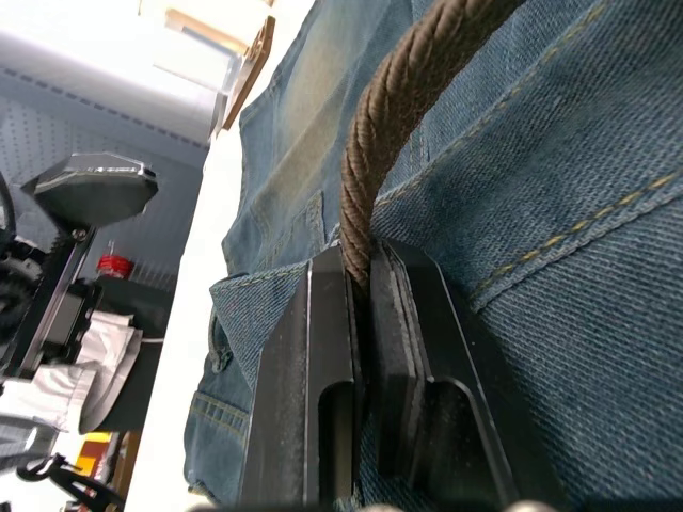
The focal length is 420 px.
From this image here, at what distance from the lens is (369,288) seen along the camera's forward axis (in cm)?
7.1

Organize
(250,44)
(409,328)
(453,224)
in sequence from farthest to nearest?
(250,44) → (453,224) → (409,328)

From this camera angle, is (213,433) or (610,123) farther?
(213,433)

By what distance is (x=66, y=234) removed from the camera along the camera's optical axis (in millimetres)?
178

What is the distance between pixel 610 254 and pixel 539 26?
0.176ft

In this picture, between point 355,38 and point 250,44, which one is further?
point 250,44

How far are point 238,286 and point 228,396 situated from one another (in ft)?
0.286

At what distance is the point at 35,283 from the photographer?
0.184 meters

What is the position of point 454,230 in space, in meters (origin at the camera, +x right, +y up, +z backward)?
(0.026, 0.005, -0.095)

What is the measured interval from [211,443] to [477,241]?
176mm

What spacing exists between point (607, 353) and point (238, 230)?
0.933 feet

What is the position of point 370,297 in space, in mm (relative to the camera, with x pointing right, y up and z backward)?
(5, -7, -70)

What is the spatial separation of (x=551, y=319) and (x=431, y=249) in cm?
3.3

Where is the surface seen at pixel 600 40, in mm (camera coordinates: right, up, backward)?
(46, 38, -73)

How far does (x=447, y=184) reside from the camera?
98mm

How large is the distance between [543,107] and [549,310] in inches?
1.59

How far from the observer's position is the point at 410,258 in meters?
0.077

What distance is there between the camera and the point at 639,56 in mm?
68

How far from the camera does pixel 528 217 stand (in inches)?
3.10

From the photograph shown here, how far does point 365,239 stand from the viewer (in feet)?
0.255

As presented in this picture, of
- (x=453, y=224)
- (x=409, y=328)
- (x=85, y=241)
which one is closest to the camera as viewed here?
(x=409, y=328)

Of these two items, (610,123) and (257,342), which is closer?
(610,123)

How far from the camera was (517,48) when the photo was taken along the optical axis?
92mm
